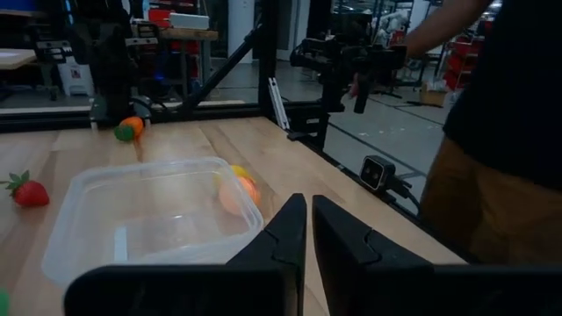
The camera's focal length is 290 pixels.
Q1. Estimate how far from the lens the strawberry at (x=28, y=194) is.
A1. 36.0 centimeters.

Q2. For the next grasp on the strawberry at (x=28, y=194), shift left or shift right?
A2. Left.

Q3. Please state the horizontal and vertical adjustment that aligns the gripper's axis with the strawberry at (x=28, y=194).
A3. Left: 33.7 centimeters and down: 10.8 centimeters.

